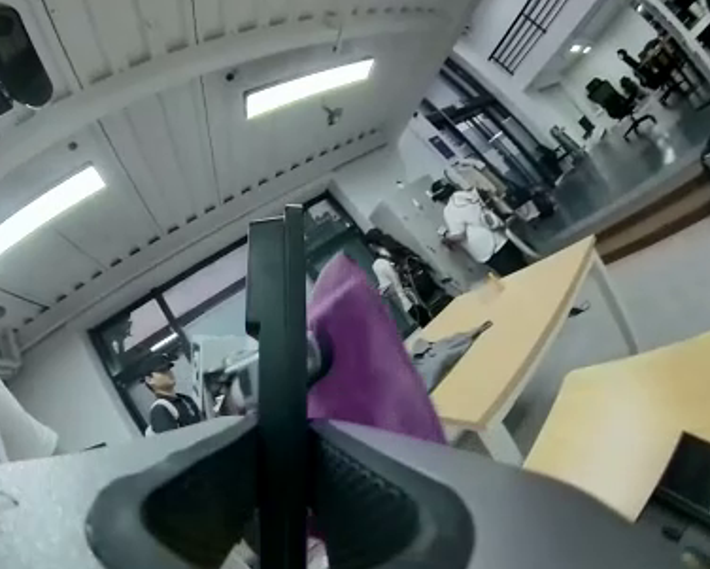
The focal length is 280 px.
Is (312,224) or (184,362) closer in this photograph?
(184,362)

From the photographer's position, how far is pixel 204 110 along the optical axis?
1518 mm

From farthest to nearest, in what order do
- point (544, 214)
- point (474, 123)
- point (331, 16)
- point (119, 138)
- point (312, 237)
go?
point (474, 123) > point (544, 214) > point (312, 237) > point (331, 16) > point (119, 138)

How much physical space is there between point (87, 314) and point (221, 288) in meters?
1.376

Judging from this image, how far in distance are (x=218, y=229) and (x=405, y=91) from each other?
2.617 metres

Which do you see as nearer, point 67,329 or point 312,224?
point 67,329

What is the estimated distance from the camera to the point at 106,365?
6.764 feet

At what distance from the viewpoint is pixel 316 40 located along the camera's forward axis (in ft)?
4.838

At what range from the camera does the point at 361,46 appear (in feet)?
6.469

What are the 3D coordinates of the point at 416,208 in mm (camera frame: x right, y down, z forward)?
(642, -766, 2943)

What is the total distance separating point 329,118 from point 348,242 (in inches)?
59.44

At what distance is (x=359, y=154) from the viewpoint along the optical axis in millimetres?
3411

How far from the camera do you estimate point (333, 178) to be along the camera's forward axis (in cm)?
322.7

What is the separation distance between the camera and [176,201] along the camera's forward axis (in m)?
2.048

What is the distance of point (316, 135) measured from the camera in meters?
2.727

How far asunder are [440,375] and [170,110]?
77.02 inches

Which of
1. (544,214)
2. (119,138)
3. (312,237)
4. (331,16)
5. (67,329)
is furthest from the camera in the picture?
(544,214)

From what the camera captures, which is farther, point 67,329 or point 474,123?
point 474,123

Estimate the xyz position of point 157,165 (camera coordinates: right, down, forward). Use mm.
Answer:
(-1338, -854, 1587)

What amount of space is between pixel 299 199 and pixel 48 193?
2536mm

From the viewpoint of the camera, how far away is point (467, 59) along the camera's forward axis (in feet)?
16.113

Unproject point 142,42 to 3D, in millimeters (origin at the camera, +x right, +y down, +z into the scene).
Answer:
(-935, -1188, 862)

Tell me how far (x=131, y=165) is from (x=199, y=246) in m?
1.134
